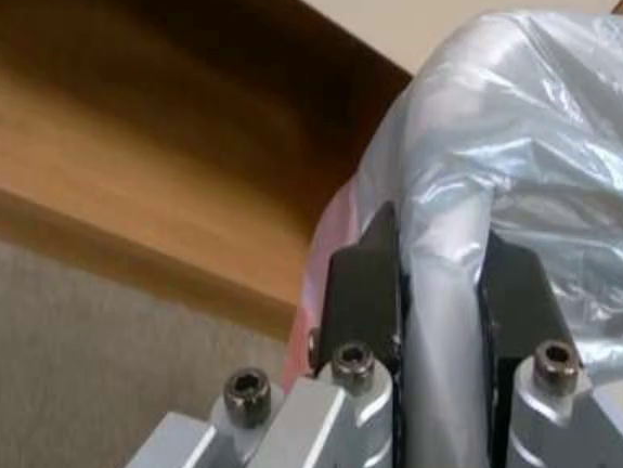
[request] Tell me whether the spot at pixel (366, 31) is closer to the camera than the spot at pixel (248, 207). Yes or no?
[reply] Yes.
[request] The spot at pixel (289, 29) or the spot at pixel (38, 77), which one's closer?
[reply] The spot at pixel (38, 77).
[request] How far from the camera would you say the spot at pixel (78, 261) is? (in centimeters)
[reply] Around 45.1 centimetres.
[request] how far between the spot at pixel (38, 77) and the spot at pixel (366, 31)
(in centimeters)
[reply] Around 28.4 centimetres.
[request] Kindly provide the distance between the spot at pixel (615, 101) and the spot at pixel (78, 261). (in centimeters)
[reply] Around 41.7 centimetres.
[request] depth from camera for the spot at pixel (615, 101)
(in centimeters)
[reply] Around 13.7 centimetres.
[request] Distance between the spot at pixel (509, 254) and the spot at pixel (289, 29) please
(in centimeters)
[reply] Around 57.4 centimetres.
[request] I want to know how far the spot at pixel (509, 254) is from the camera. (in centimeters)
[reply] Around 11.2 centimetres.
